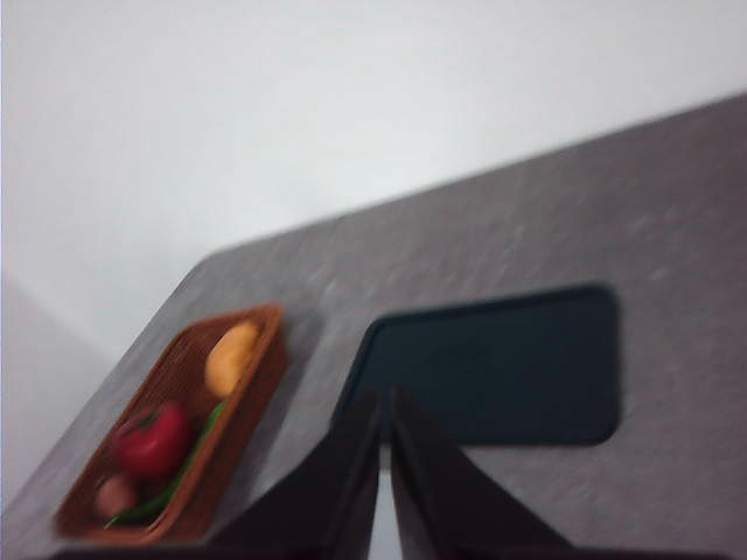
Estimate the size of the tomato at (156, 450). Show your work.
Real span ≈ 7.5 cm
Edge pixels: (142, 412), (166, 475)
Apparent span = √((166 - 142)² + (475 - 412)²) = 67 px
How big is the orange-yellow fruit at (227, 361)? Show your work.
Real span ≈ 8.9 cm
Edge pixels: (209, 388), (253, 323)
Apparent span = √((253 - 209)² + (388 - 323)²) = 78 px
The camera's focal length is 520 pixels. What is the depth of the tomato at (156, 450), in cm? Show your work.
Depth = focal length · real span / apparent span = 520 · 7.5 / 67 = 58.2 cm
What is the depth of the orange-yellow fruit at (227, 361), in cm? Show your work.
Depth = focal length · real span / apparent span = 520 · 8.9 / 78 = 59.3 cm
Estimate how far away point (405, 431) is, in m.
0.098
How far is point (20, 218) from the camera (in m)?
1.174
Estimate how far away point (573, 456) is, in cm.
38.0
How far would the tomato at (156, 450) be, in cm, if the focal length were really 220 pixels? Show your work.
Depth = focal length · real span / apparent span = 220 · 7.5 / 67 = 24.6 cm
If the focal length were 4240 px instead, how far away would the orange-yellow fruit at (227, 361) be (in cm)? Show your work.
Depth = focal length · real span / apparent span = 4240 · 8.9 / 78 = 483.8 cm
